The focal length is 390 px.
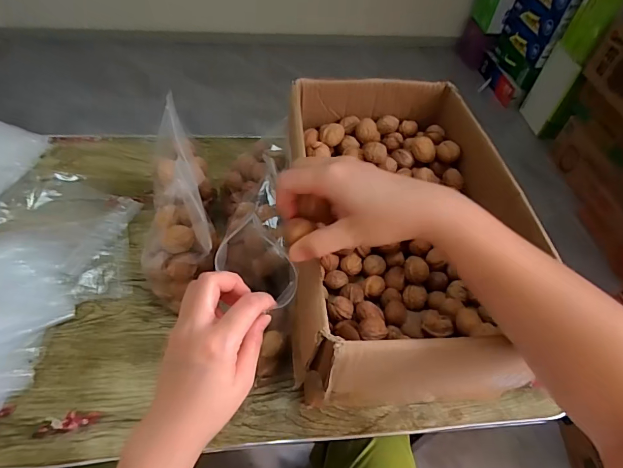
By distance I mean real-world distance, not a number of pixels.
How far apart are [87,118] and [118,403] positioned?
67.42 inches

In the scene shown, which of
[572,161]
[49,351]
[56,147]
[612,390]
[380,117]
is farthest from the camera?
[572,161]

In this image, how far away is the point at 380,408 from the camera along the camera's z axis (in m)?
0.472

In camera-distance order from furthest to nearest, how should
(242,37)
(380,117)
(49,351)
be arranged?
(242,37), (380,117), (49,351)

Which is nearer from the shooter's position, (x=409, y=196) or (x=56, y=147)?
(x=409, y=196)

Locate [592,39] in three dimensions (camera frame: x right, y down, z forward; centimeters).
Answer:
(125.8, -86.9, 176.0)

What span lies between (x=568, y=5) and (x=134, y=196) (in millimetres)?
2247

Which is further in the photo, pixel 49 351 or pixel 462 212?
pixel 49 351

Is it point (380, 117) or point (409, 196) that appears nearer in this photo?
point (409, 196)

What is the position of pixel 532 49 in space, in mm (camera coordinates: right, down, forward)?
(1225, -1019, 2178)

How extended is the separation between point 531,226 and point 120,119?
1.913 metres

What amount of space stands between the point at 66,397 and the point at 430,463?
1.075 m

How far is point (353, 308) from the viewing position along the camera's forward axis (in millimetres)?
512

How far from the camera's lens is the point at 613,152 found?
5.483 feet

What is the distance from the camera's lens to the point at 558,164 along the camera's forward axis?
200.6cm

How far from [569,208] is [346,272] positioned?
1.544 metres

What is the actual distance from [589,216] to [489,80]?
1.211 metres

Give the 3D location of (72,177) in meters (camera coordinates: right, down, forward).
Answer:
(-0.401, -0.095, 0.660)

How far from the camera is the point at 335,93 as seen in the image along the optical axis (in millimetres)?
592

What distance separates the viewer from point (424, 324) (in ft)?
1.585

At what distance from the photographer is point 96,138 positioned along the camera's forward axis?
729 millimetres

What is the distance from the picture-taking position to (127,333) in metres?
0.510

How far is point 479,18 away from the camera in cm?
243.1
